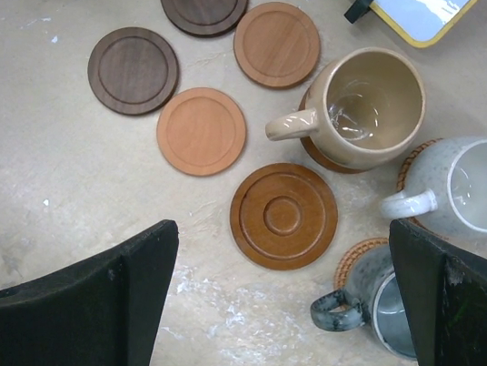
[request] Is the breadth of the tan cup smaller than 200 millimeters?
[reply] yep
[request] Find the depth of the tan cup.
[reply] 370 millimeters
